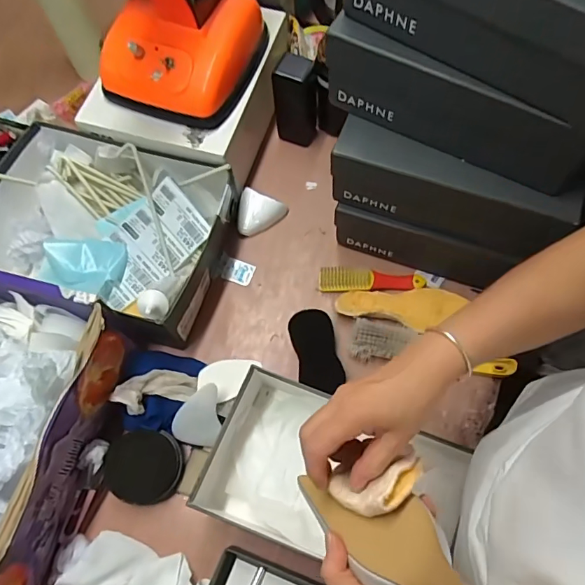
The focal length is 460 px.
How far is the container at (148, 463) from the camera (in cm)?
57.8
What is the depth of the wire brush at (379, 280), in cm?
68.9
